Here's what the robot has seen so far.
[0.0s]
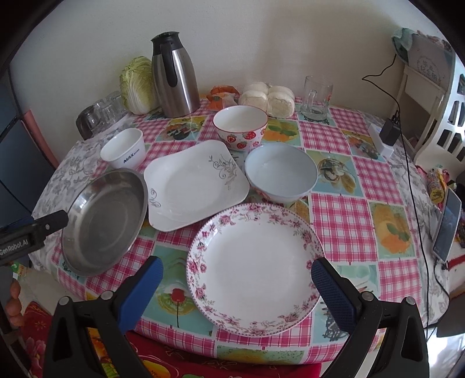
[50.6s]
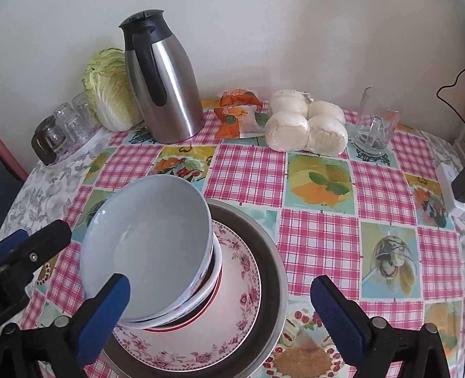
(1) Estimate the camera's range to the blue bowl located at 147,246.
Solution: 16.0 centimetres
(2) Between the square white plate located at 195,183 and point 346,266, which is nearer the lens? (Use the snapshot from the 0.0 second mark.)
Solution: point 346,266
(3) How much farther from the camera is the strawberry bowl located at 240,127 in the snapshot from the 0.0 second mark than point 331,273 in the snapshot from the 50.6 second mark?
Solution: 14.5 centimetres
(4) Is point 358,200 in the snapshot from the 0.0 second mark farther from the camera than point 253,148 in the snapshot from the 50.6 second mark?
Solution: no
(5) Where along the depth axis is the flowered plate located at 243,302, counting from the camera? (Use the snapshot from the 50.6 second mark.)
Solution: 20.6 centimetres
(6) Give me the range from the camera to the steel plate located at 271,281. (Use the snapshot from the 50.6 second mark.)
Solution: 20.1 centimetres
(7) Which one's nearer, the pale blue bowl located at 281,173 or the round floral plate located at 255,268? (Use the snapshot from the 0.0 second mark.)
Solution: the round floral plate
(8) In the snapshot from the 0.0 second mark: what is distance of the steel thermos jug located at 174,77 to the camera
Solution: 33.8 centimetres
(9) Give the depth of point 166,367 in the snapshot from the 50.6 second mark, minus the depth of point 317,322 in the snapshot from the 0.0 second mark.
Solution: -3.3 centimetres
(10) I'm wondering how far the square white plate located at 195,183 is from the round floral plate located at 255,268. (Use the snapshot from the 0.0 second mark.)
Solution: 18.0 centimetres
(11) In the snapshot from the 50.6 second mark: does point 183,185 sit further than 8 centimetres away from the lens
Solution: yes
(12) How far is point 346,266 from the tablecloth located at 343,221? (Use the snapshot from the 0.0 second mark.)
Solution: 7.7 centimetres
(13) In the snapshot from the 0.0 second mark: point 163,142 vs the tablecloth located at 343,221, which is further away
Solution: point 163,142
